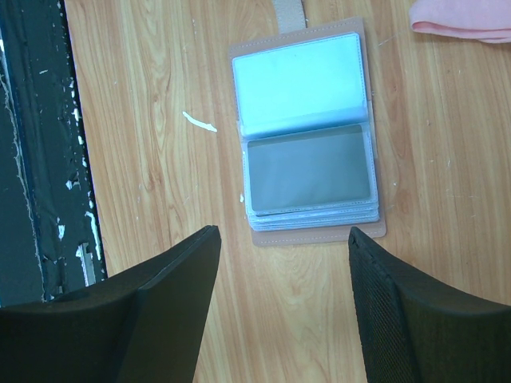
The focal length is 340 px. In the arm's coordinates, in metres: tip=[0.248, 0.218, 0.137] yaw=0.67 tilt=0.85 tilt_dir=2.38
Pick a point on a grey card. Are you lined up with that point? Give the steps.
Grey card: pixel (307, 167)
Going straight down, the gripper lands at: (307, 213)
Error right in the image ≈ 0.000 m
Error up in the image ≈ 0.033 m
Image right, in the arm's axes = (cos(yaw), sin(yaw)) = (cos(0.67), sin(0.67)) = (0.784, 0.621)
Image up, in the arm's axes = (-sin(yaw), cos(yaw)) = (-0.621, 0.784)
Move = error right × image right + error up × image up = 0.000 × (0.784, 0.621) + 0.033 × (-0.621, 0.784) = (-0.020, 0.026) m
New position = tip + move = (0.248, 0.218) + (-0.020, 0.026) = (0.228, 0.244) m
Distance to move = √((-0.020)² + 0.026²) = 0.033 m
Lined up (within 0.02 m)? 0.033 ≥ 0.02, so no
